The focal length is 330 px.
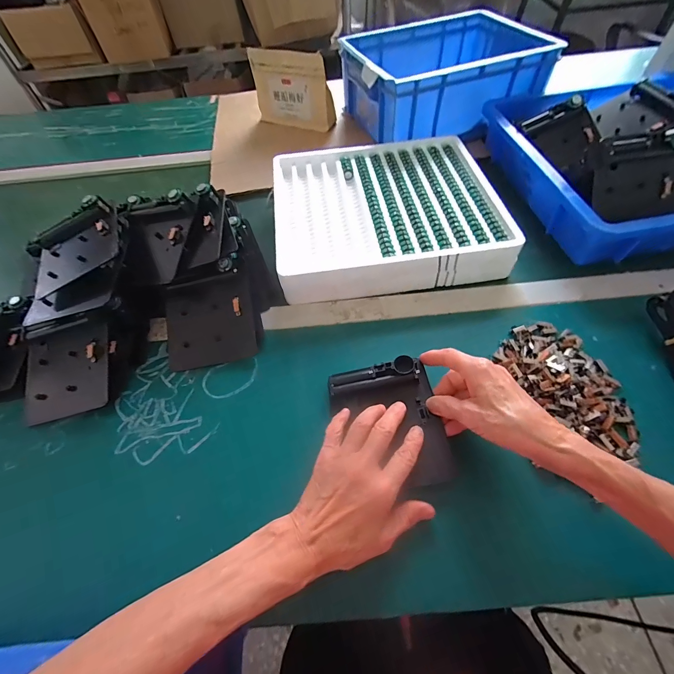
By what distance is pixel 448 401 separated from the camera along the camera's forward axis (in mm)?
319

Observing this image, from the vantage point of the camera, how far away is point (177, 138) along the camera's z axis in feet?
2.50

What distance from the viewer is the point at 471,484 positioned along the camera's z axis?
31.9 cm

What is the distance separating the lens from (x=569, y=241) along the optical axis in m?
0.47

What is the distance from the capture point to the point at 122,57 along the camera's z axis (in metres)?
1.54

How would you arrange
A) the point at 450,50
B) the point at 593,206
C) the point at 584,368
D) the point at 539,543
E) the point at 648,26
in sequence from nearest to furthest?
the point at 539,543 → the point at 584,368 → the point at 593,206 → the point at 450,50 → the point at 648,26

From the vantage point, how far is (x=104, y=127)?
81.7cm

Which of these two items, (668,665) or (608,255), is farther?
(668,665)

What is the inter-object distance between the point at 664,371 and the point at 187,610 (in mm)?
503

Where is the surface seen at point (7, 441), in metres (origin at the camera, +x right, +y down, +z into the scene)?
(-0.376, 0.119, 0.379)

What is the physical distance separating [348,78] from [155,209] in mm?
506

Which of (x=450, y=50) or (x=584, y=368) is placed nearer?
(x=584, y=368)

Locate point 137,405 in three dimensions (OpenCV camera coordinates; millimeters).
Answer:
(-234, 81, 390)

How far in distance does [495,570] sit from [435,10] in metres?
2.32

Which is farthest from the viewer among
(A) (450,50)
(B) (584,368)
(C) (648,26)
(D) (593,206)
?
(C) (648,26)

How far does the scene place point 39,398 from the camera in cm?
38.7

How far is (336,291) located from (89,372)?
31.2 centimetres

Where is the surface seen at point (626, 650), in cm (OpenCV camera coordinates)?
(68.6, 74.4, 78.8)

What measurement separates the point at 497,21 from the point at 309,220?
65.8cm

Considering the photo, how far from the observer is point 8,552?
1.429 feet

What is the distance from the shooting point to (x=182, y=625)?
20.8cm

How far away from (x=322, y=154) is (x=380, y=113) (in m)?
0.14

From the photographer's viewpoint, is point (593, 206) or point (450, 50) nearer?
point (593, 206)
